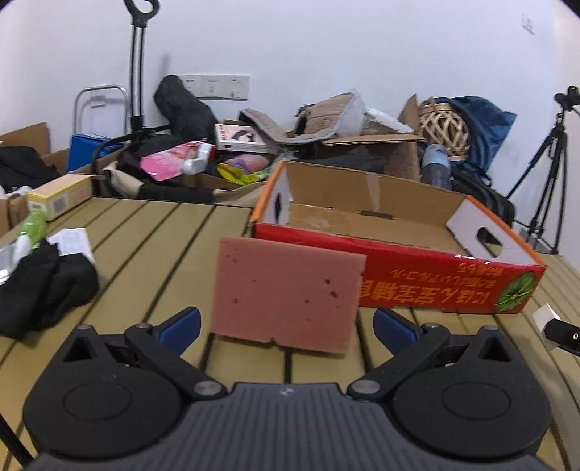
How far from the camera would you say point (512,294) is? Around 9 inches.
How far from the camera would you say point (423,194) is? Around 16 inches.
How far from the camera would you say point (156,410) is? Around 2 inches.
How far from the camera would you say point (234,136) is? Around 22 inches.
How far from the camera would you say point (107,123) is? Around 33 inches.
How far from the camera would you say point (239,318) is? Around 7 inches.
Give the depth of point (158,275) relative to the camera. Around 10 inches.
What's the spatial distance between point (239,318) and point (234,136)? Around 19 inches.
